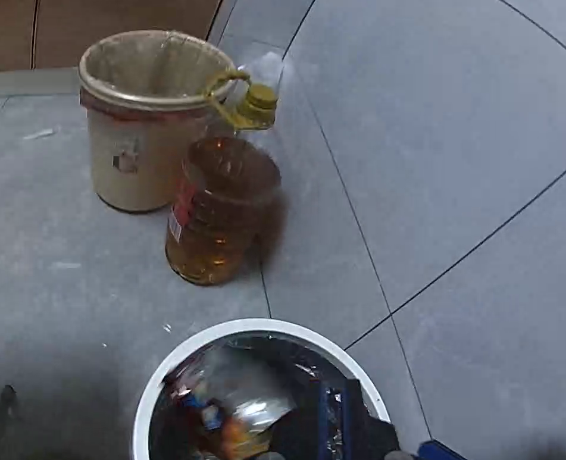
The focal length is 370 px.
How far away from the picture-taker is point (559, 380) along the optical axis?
18.1 centimetres

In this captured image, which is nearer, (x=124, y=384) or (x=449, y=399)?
(x=449, y=399)

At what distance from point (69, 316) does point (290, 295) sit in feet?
1.226

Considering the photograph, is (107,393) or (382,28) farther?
(107,393)

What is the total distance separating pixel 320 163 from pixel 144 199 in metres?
0.336

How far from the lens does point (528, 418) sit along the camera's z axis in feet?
0.647

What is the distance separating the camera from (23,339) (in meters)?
0.459

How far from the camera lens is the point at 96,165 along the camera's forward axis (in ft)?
1.976

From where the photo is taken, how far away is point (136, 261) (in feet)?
2.048

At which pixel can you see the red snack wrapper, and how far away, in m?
(218,417), 0.396 m

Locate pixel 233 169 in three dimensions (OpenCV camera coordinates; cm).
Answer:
(-7.4, -8.9, 52.8)

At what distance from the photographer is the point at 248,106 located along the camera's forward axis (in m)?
0.440

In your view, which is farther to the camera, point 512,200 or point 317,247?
point 317,247

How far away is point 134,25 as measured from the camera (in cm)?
73.2

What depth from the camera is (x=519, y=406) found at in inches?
8.10

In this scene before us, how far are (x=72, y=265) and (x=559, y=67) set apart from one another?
708 millimetres

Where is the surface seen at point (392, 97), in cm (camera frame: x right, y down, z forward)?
(11.9, -15.6, 38.8)

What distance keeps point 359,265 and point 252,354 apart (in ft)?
0.531
